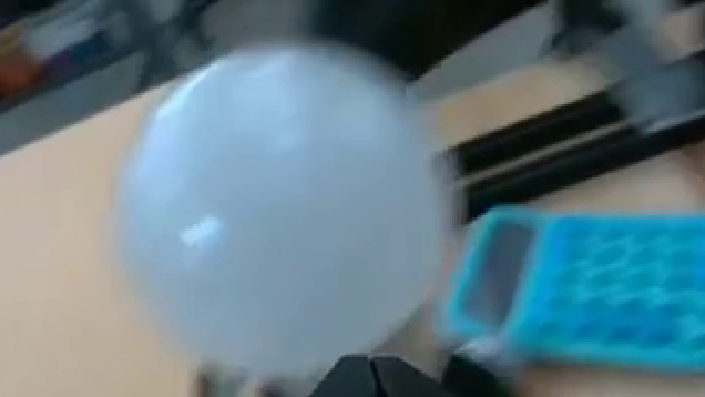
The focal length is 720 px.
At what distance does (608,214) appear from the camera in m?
0.484

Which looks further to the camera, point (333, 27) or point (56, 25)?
point (56, 25)

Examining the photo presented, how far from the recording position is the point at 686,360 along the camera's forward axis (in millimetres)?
358

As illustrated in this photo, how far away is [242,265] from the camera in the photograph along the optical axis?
0.123 meters

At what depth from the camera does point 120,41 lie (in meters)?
2.340

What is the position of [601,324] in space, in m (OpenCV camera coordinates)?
(0.132, 0.068, 0.385)

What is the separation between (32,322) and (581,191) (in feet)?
1.562

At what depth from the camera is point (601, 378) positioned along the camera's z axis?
388 millimetres

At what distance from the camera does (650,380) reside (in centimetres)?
37.7

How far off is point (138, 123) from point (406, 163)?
80.0 centimetres

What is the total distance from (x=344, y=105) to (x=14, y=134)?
289.2 centimetres

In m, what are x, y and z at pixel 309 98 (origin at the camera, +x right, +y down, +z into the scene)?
(-0.008, -0.017, 0.128)

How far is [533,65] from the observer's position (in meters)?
0.656

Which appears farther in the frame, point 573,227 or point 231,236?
point 573,227

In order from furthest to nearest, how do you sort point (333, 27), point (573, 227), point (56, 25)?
point (56, 25), point (573, 227), point (333, 27)

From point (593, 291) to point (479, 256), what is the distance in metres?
0.078

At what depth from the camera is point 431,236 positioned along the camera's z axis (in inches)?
5.07

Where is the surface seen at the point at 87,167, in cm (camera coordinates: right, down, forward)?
(-31.3, -3.6, 83.2)

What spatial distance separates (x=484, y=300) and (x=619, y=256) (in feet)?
0.262

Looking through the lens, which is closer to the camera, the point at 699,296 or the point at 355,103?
the point at 355,103

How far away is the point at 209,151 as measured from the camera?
12.5cm

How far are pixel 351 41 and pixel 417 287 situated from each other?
6.4 cm

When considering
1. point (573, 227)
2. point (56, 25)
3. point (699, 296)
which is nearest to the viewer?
point (699, 296)
